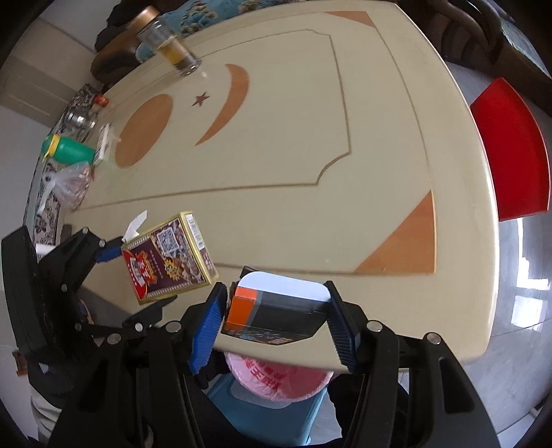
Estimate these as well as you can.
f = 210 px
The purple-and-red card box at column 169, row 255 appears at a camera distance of 0.15 metres.
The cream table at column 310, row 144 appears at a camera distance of 0.24 metres.
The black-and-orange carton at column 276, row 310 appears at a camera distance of 0.09 metres.
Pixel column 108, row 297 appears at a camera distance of 0.34 metres.
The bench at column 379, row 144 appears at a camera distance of 0.22 metres.
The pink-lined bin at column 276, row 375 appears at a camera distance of 0.49 metres.
